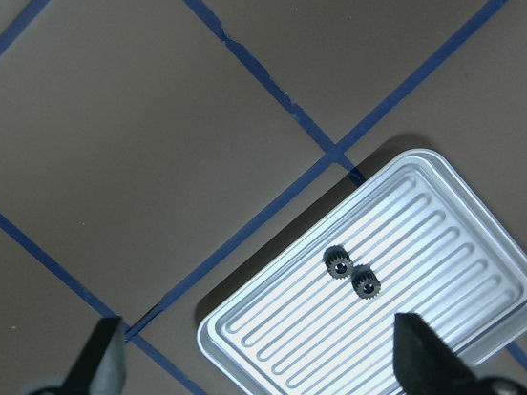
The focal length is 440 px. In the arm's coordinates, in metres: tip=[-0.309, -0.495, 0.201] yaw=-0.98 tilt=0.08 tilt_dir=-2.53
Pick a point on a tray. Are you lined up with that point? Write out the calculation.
Tray: pixel (294, 332)
Going straight down, the gripper lands at: (237, 187)
Gap right in the image ≈ 0.048 m
Gap up in the image ≈ -0.135 m
Image right, in the arm's axes = (cos(yaw), sin(yaw)) = (cos(-0.98), sin(-0.98)) = (0.557, -0.830)
Image up, in the arm's axes = (-sin(yaw), cos(yaw)) = (0.830, 0.557)
Move = gap right * image right + gap up * image up = 0.048 * (0.557, -0.830) + (-0.135) * (0.830, 0.557) = (-0.085, -0.115) m
Goal = tip + move = (-0.309, -0.495) + (-0.085, -0.115) = (-0.394, -0.610) m
Length of the move = sqrt((-0.085)^2 + (-0.115)^2) = 0.143 m
Lined up (within 0.02 m)? 0.143 >= 0.02, so no
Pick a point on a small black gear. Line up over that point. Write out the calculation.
Small black gear: pixel (339, 263)
Going straight down, the gripper lands at: (237, 187)
Gap right in the image ≈ 0.082 m
Gap up in the image ≈ -0.064 m
Image right, in the arm's axes = (cos(yaw), sin(yaw)) = (cos(-0.98), sin(-0.98)) = (0.557, -0.830)
Image up, in the arm's axes = (-sin(yaw), cos(yaw)) = (0.830, 0.557)
Move = gap right * image right + gap up * image up = 0.082 * (0.557, -0.830) + (-0.064) * (0.830, 0.557) = (-0.007, -0.104) m
Goal = tip + move = (-0.309, -0.495) + (-0.007, -0.104) = (-0.316, -0.599) m
Length of the move = sqrt((-0.007)^2 + (-0.104)^2) = 0.104 m
Lined up before moving (within 0.02 m)? 0.104 >= 0.02, so no
